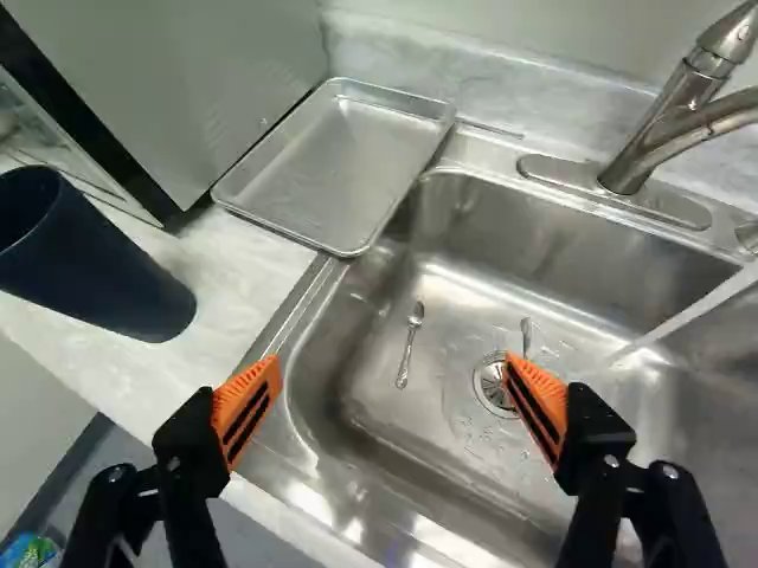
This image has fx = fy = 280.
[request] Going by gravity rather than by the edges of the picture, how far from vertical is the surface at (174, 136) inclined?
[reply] 1°
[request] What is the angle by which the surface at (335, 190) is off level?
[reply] 2°
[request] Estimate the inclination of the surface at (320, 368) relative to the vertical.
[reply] 3°
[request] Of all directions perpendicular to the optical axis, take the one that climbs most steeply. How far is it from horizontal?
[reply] 28°
